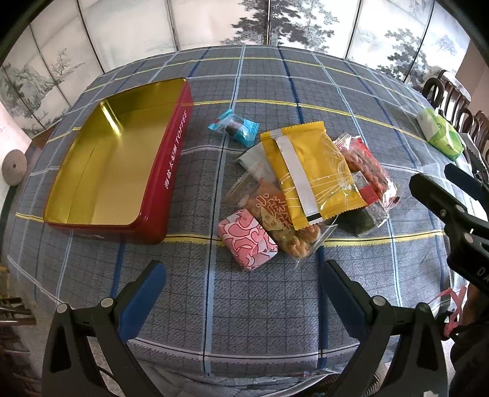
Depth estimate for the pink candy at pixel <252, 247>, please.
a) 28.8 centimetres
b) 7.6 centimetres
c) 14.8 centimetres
c
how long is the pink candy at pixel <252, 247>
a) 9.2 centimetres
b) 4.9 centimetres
b
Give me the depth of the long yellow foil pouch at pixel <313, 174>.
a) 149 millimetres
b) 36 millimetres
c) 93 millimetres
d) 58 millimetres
a
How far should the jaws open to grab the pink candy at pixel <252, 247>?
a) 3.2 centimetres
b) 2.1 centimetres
a
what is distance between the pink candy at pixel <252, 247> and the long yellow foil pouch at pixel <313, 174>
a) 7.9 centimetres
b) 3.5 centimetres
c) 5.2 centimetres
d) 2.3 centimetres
a
